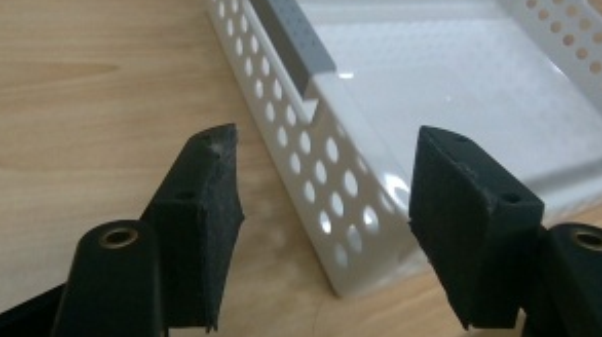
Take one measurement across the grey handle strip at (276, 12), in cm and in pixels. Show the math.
True span ≈ 1.4 cm
Opposite edges: (262, 20), (294, 2)
Span in pixels = √((294 − 262)² + (20 − 2)²) = 37 px
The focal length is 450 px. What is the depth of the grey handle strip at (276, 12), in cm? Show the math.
Distance = focal length × true span ÷ span in pixels = 450 × 1.4 ÷ 37 = 17.0 cm
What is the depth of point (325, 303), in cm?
18.5
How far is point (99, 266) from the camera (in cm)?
6.4
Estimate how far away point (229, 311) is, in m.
0.173
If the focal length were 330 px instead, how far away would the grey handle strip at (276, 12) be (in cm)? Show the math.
Distance = focal length × true span ÷ span in pixels = 330 × 1.4 ÷ 37 = 12.5 cm
